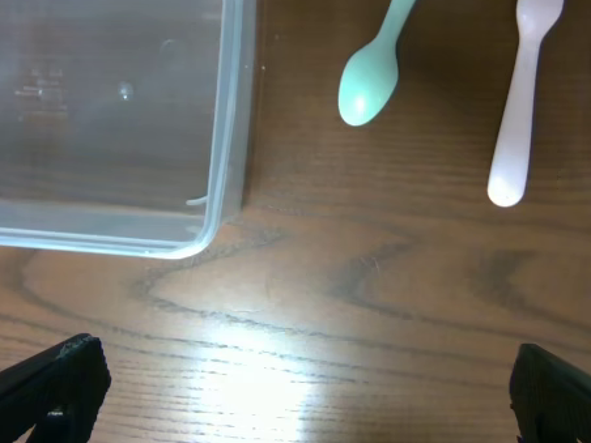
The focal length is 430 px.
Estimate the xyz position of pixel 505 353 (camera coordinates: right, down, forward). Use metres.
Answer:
(0.136, 0.086, 0.272)

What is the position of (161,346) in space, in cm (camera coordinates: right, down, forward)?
(-9.3, 8.7, 29.6)

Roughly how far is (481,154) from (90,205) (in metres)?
0.262

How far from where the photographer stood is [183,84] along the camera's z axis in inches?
11.07

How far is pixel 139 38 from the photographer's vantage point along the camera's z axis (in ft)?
0.925

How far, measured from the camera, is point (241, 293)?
0.288 metres

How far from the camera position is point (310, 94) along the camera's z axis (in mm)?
274

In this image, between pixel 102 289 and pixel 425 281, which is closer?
pixel 425 281

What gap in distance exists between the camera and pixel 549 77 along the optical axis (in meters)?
0.258

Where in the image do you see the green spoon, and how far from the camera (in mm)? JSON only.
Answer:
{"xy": [371, 71], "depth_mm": 258}

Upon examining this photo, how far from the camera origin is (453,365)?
0.276 meters

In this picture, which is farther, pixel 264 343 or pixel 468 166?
pixel 264 343

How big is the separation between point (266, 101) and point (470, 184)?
5.58 inches

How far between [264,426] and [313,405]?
0.037 metres

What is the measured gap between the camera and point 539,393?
0.083 m

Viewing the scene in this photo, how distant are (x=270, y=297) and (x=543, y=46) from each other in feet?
0.771

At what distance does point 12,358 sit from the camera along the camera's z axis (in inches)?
12.14
